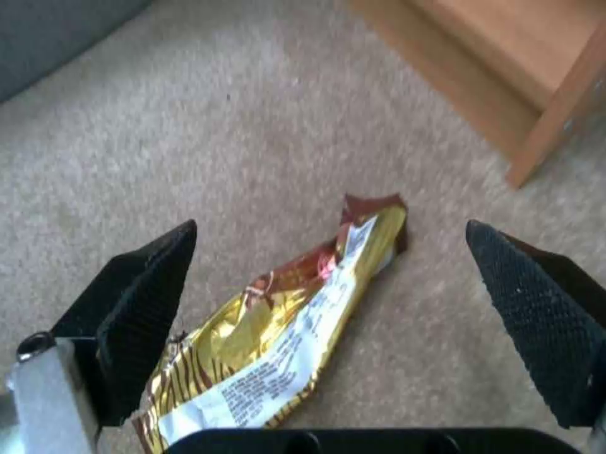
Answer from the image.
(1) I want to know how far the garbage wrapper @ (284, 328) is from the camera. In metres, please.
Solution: 0.203
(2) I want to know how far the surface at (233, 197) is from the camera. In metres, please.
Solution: 0.263
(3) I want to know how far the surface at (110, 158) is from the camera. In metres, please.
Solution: 0.288
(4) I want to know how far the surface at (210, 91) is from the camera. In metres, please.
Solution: 0.309
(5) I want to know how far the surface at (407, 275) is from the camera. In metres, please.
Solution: 0.228
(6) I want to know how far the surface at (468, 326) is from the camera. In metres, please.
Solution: 0.212
